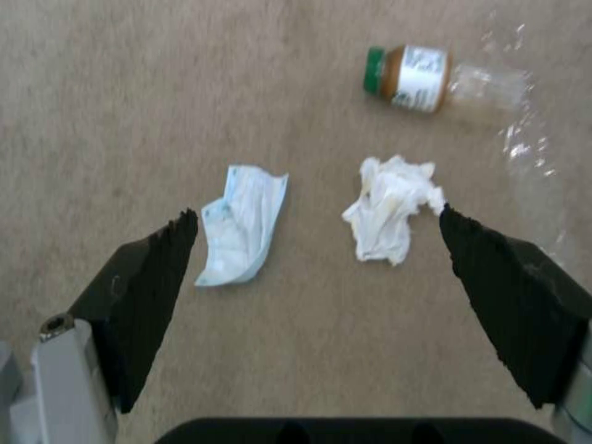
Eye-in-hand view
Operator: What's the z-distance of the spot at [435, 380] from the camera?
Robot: 11.7 inches.
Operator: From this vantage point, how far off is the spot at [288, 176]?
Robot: 14.1 inches.
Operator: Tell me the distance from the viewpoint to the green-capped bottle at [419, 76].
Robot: 12.3 inches.
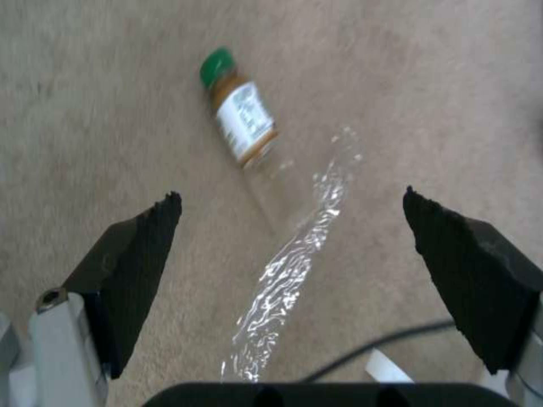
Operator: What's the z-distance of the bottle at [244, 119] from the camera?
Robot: 10.6 inches.
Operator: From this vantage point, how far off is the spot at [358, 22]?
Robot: 13.8 inches.
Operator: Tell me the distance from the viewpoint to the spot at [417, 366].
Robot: 13.3 inches.
